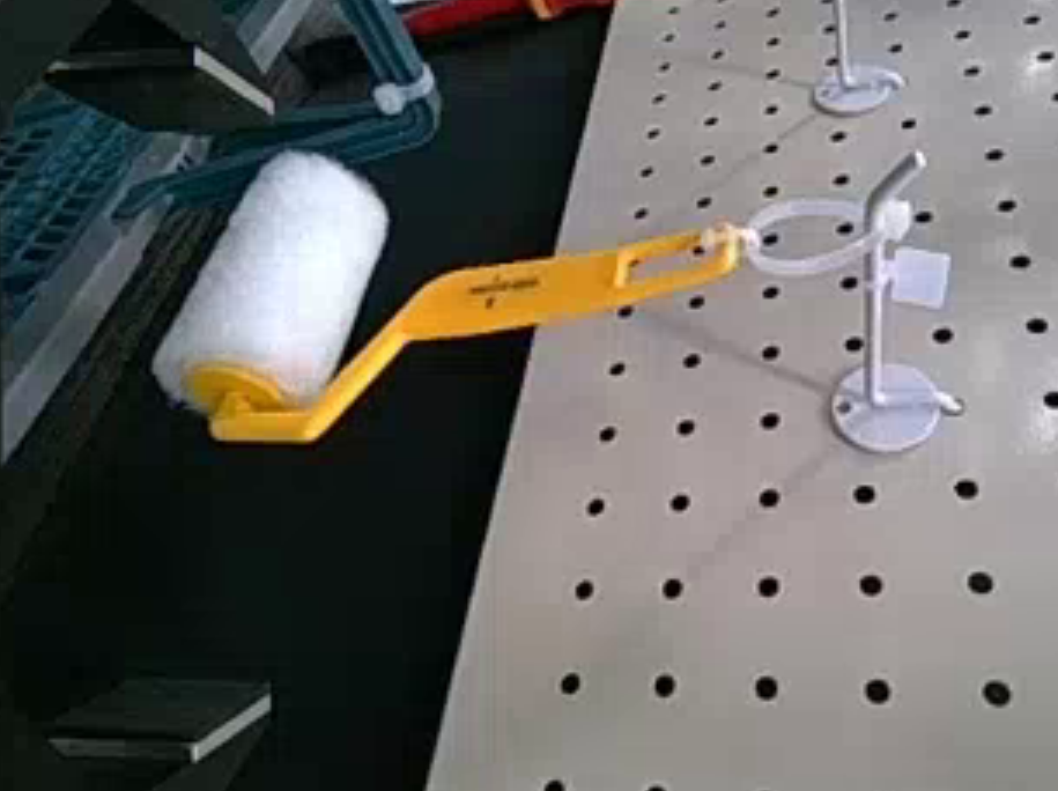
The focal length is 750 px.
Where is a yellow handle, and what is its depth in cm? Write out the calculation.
Position in the image: (522, 293)
Opposite edges: (212, 417), (730, 228)
Apparent size = √((730 - 212)² + (417 - 228)²) = 551 px
Actual size ≈ 14.2 cm
Depth = focal length × actual size / apparent size = 750 × 14.2 / 551 = 19.3 cm
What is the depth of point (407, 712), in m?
0.247
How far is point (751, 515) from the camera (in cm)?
23.3
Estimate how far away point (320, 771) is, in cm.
24.4
